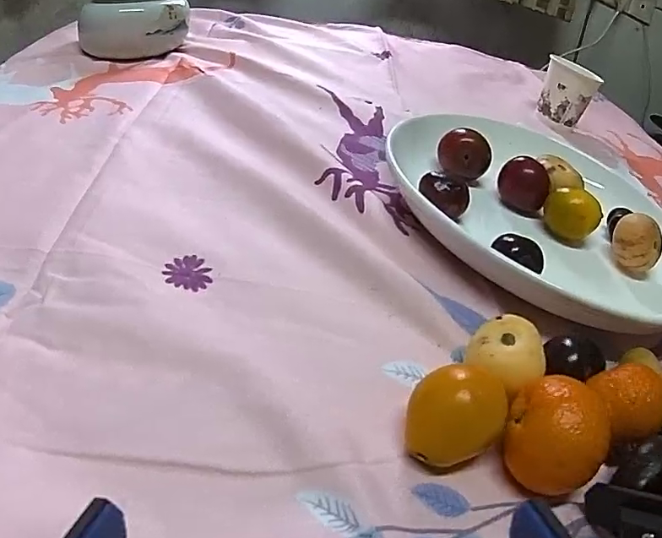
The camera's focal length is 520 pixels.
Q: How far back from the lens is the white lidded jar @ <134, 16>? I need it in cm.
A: 50.9 centimeters
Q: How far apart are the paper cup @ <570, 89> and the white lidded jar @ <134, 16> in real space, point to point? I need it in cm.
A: 50.0 centimeters
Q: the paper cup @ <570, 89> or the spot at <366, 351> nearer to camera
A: the spot at <366, 351>
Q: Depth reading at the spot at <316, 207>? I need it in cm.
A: 31.5 centimeters
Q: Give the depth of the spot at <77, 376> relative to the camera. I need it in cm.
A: 19.1 centimeters
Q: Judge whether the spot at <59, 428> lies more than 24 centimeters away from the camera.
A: no
